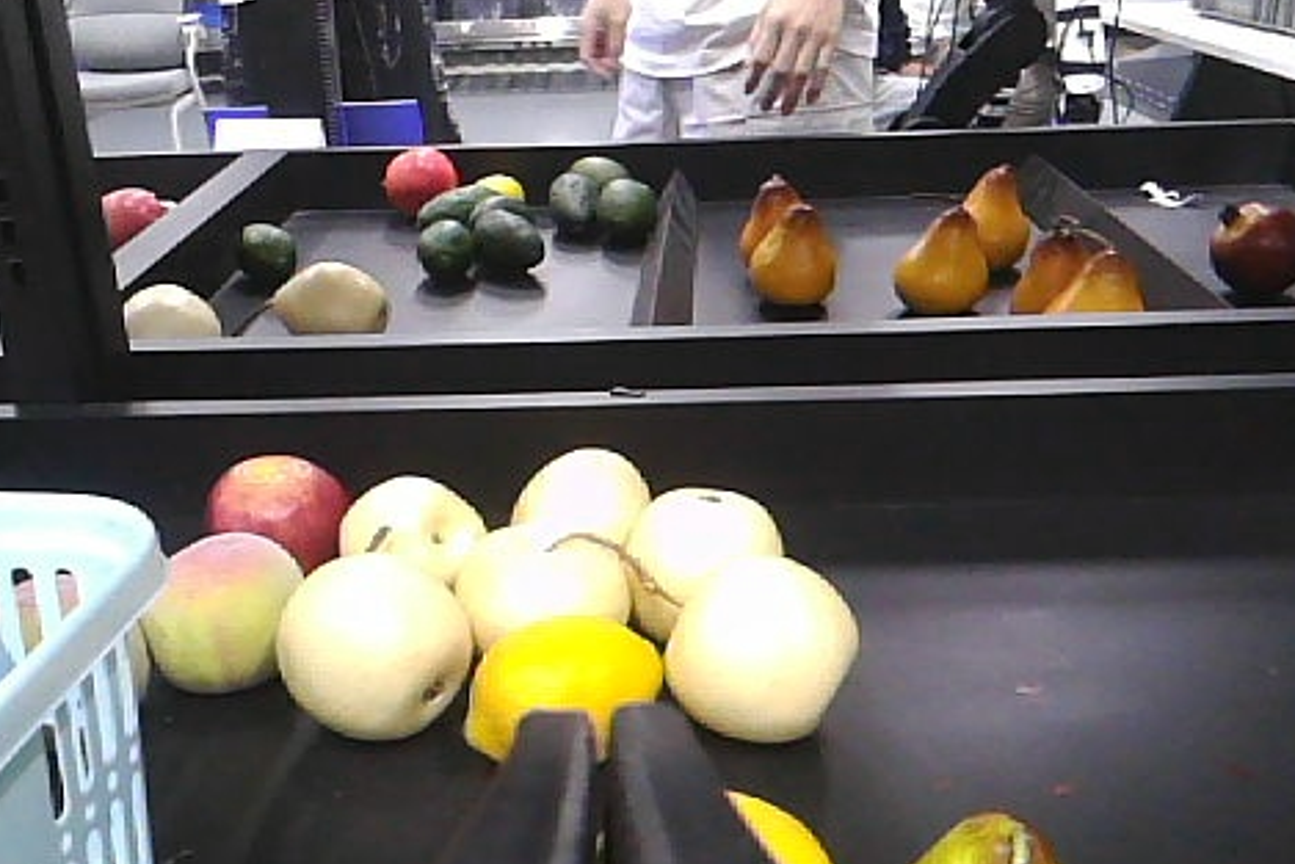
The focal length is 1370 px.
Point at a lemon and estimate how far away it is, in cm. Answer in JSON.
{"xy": [564, 677], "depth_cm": 57.0}
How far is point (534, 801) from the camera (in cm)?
9.7
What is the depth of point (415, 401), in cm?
83.5
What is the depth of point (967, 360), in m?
0.914
